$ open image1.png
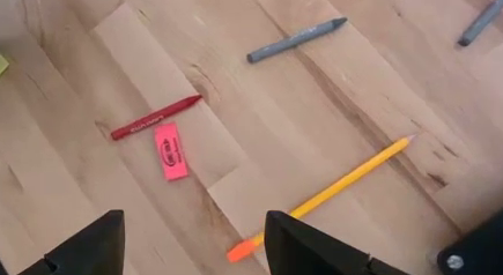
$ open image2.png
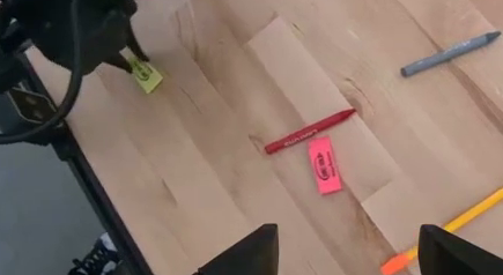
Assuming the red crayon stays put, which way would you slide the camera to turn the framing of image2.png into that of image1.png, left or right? Right
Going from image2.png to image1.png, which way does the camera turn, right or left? Right
